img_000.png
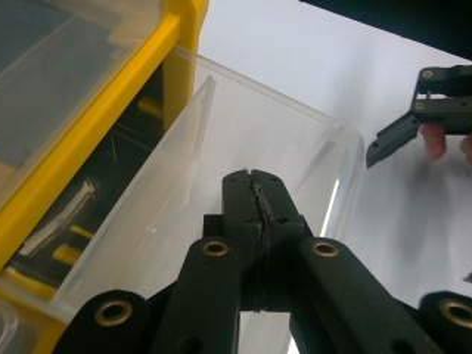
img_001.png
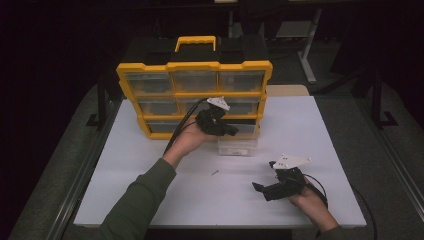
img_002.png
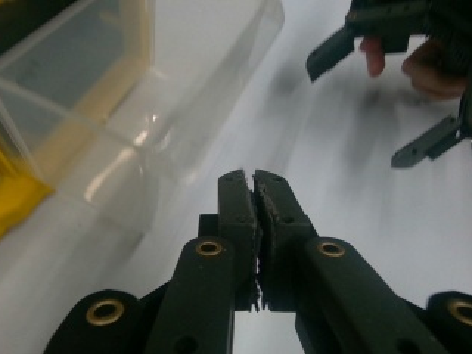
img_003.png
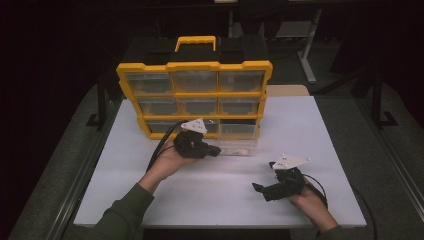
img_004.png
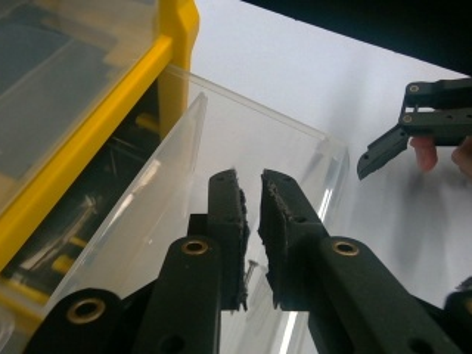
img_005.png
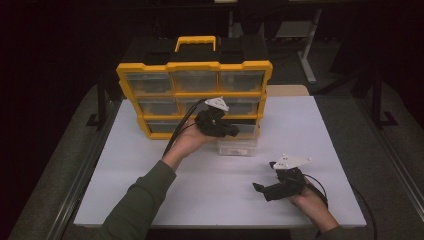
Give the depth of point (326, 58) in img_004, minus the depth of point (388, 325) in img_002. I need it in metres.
0.311

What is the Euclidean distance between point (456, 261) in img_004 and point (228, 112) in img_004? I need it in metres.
0.218

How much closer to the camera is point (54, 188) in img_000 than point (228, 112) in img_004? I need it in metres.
0.075

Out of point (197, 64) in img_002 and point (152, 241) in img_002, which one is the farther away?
point (197, 64) in img_002

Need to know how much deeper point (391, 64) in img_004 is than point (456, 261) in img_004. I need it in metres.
0.122

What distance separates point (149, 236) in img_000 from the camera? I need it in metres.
0.209

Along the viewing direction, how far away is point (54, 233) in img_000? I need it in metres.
0.186

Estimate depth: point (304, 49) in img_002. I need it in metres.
0.324

